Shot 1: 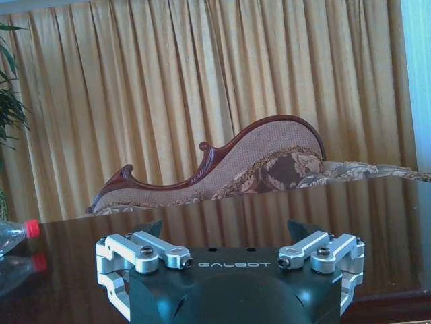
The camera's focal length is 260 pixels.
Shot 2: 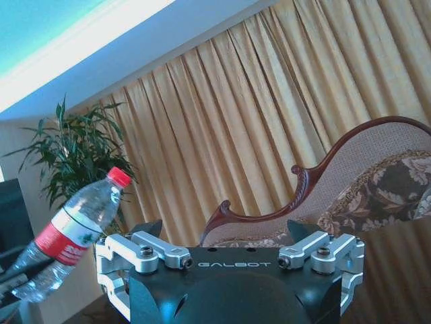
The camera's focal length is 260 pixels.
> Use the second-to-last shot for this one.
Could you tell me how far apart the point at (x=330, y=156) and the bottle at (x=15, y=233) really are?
Roughly 7.6 ft in a straight line.
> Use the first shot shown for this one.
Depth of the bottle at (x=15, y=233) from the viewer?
1.5 ft or so.
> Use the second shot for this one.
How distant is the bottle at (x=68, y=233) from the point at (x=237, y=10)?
It comes to 7.3 ft.
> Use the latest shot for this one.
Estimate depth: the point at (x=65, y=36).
It's roughly 6.5 ft from the lens.
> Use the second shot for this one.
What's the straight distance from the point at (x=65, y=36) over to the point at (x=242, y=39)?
About 4.8 ft, straight-line.
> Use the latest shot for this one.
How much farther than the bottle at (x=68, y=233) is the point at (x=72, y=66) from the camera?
5.6 ft farther.
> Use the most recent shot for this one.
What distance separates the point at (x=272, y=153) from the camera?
Looks like 7.6 ft.
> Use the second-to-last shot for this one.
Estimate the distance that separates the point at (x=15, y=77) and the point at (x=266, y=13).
Roughly 7.2 ft.
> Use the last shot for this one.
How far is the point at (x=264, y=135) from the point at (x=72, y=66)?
Estimated: 5.4 ft.
